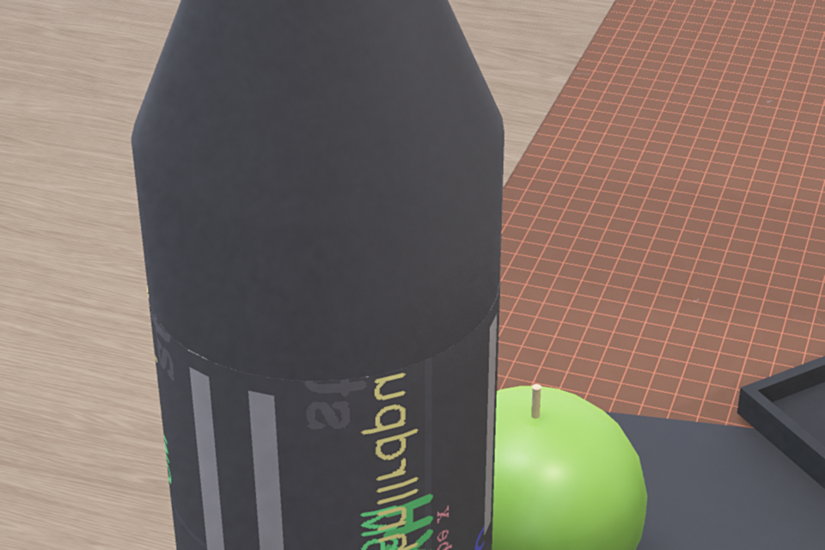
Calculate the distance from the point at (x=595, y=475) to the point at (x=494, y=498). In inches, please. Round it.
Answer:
1 inch
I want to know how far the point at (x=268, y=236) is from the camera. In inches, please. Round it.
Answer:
12 inches
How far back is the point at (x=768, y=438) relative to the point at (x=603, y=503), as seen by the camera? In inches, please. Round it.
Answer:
4 inches
